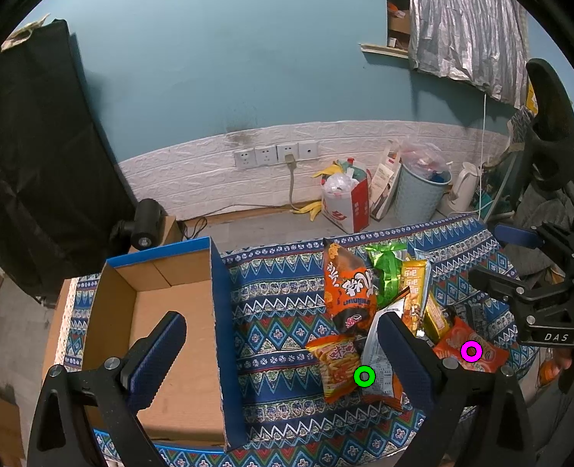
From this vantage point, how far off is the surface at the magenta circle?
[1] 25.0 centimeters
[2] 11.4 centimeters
[1] 25.0 centimeters
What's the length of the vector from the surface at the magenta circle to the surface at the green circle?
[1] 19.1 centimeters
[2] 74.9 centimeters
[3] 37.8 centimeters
[1] 19.1 centimeters
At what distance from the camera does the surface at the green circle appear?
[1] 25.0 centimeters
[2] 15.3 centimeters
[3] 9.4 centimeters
[1] 25.0 centimeters
